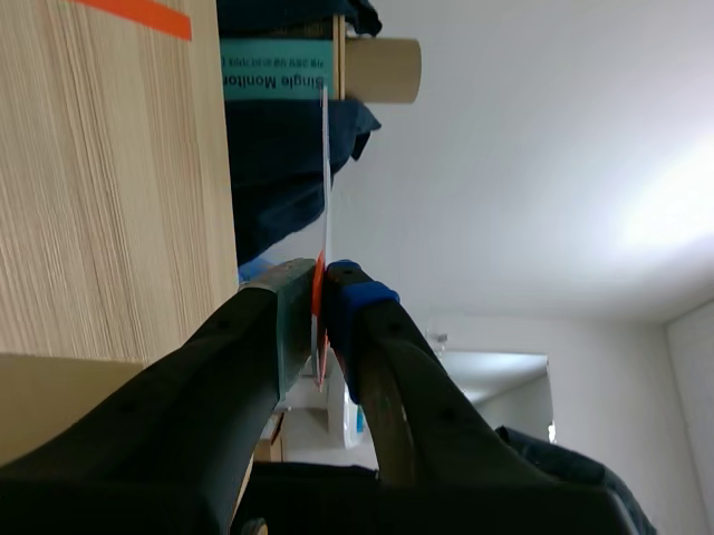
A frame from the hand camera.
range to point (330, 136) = 53 cm
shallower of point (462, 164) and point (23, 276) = point (23, 276)
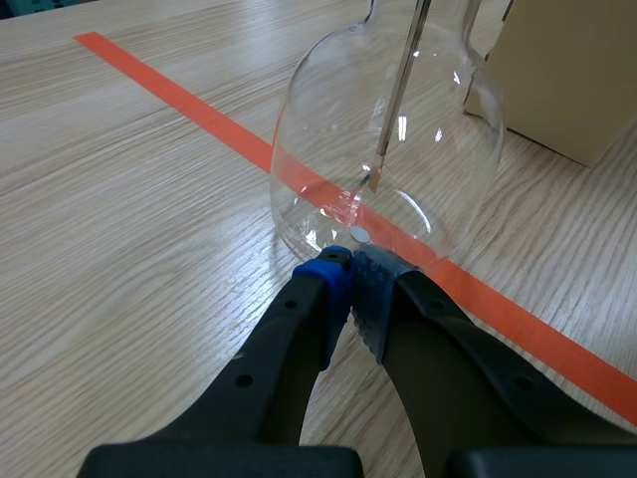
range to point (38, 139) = 23 cm
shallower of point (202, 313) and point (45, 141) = point (202, 313)
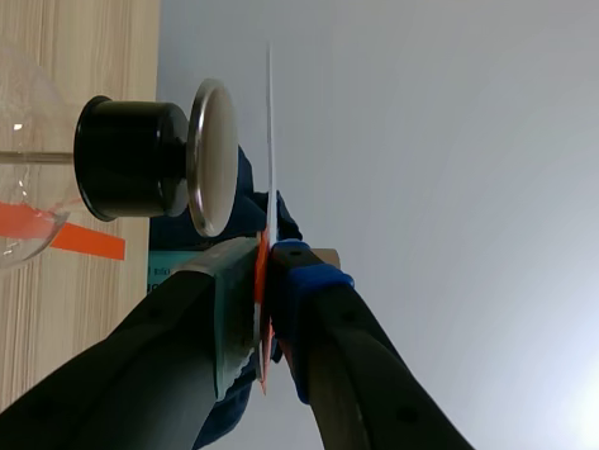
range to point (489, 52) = 99 cm
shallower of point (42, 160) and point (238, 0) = point (42, 160)
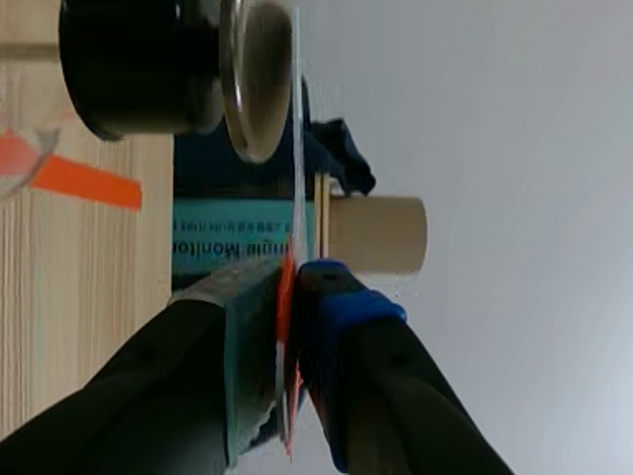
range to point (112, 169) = 42 cm
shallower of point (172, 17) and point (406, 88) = point (172, 17)
